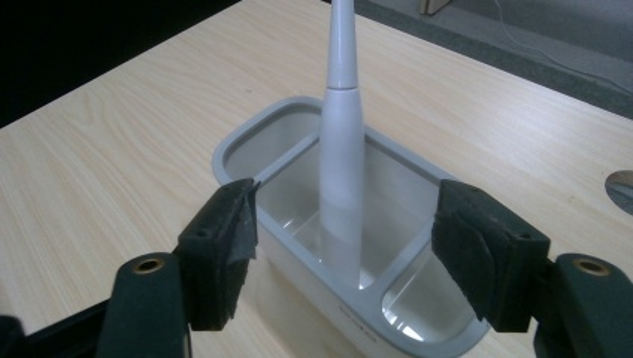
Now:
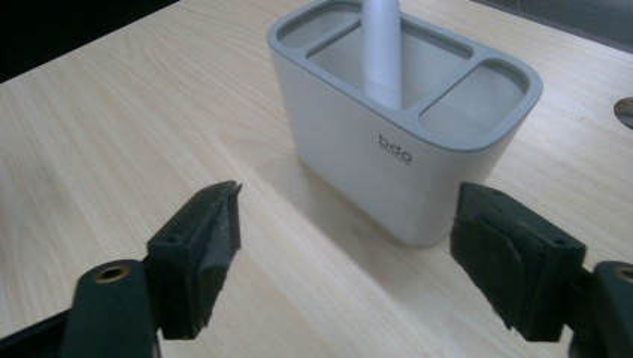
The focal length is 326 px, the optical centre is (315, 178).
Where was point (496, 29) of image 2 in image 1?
[478, 85]
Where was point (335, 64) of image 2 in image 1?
[293, 183]
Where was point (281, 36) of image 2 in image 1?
[228, 156]
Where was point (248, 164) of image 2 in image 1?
hidden
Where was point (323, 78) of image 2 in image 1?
[270, 231]
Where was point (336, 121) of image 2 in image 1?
[292, 265]
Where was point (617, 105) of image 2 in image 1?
[608, 178]
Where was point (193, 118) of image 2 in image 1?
[152, 201]
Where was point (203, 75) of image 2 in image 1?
[166, 146]
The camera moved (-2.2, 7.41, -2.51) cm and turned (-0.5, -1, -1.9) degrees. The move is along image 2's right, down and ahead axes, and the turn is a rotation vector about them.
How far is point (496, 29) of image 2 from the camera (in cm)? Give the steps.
Same point in image 1: (478, 85)
Lens distortion: small
With the camera's turn undone = (478, 85) rotated by (0.5, 1, 1.9) degrees = (489, 87)
Parallax in y = 87 - 29 = 58 px
Pixels from centre = 87 - 178 = -91 px
Depth = (focal length * move down - pixels from centre * move ahead) / parallax = (326 * 7.41 - (-91) * (-2.51)) / 58 = (2415.66 - 228.41) / 58 = 2187.25 / 58 = 37.7 cm
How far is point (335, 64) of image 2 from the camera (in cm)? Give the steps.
Same point in image 1: (293, 183)
Lens distortion: small
With the camera's turn undone = (293, 183) rotated by (0.5, 1, 1.9) degrees = (299, 180)
Parallax in y = 180 - 64 = 116 px
Pixels from centre = 180 - 178 = 2 px
Depth = (focal length * move down - pixels from centre * move ahead) / parallax = (326 * 7.41 - 2 * (-2.51)) / 116 = (2415.66 - (-5.02)) / 116 = 2420.68 / 116 = 20.9 cm
